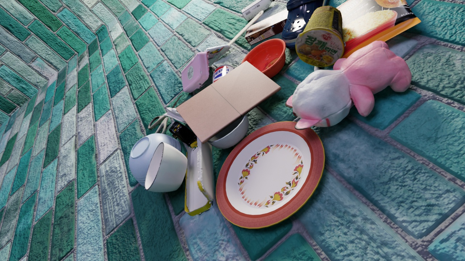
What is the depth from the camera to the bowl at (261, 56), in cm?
84.0
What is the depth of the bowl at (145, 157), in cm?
87.0
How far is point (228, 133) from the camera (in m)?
0.725
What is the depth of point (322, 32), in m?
0.663
